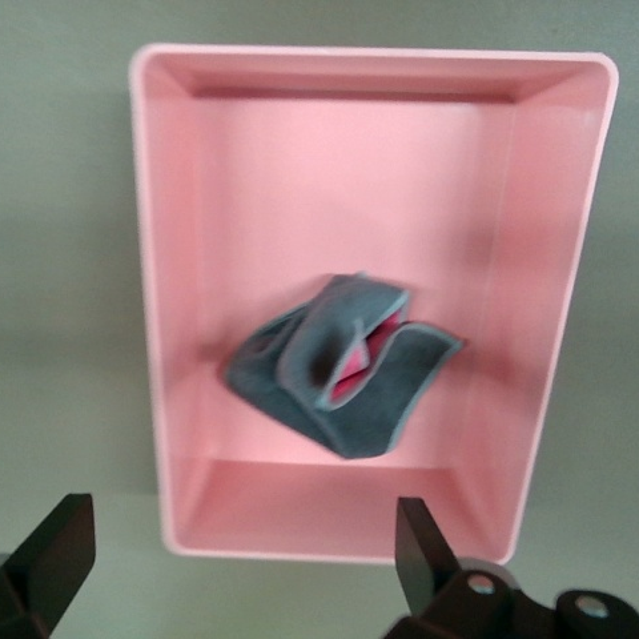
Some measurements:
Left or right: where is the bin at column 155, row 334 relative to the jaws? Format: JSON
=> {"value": "left"}
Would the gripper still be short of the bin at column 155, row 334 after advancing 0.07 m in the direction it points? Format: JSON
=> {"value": true}
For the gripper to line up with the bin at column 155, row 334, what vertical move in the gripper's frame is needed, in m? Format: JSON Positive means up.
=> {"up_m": 0.035}
